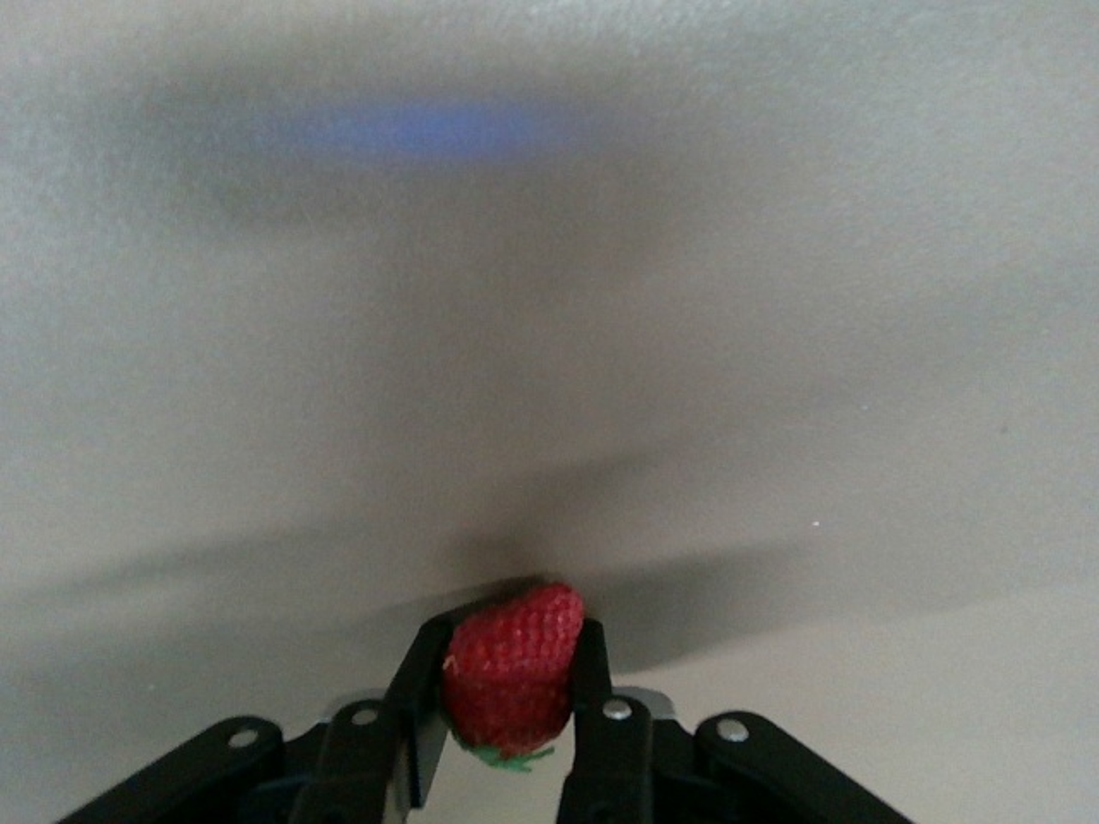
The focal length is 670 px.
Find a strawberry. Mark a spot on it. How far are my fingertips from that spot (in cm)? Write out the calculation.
Where the fingertips would meet: at (510, 656), depth ≈ 16.4 cm
Strawberry: at (509, 653), depth ≈ 13.4 cm
Ahead = object depth - fingertip depth = 13.4 - 16.4 = -3.0 cm
Right of the fingertips ≈ 0.2 cm
Down from the fingertips ≈ -1.2 cm
Total distance = sqrt(ahead^2 + right^2 + down^2) = sqrt((-3.0)^2 + 0.2^2 + (-1.2)^2) = 3.2 cm
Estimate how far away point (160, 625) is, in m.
0.151
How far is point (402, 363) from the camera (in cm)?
11.9
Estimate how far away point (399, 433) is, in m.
0.127
